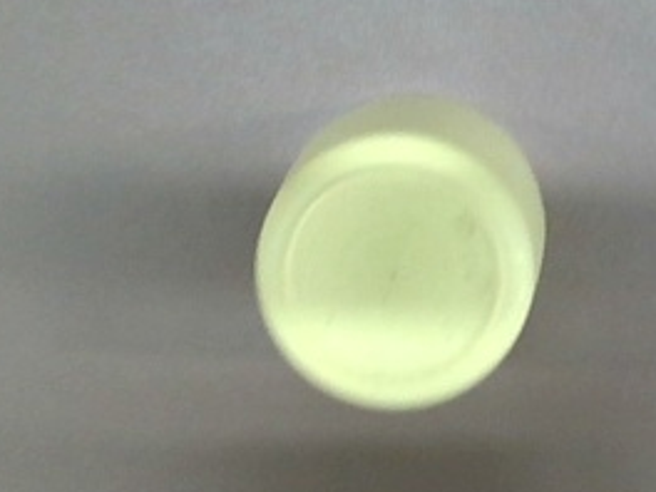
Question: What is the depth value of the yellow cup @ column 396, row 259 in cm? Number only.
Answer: 19

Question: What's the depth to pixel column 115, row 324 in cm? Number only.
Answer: 29

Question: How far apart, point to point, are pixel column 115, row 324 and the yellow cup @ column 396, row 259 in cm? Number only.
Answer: 13

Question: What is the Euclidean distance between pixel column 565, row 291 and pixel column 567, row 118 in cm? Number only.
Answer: 5

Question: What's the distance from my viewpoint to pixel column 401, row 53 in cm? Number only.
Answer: 27

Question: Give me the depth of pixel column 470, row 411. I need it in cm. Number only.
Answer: 28

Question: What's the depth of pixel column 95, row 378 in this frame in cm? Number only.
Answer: 29

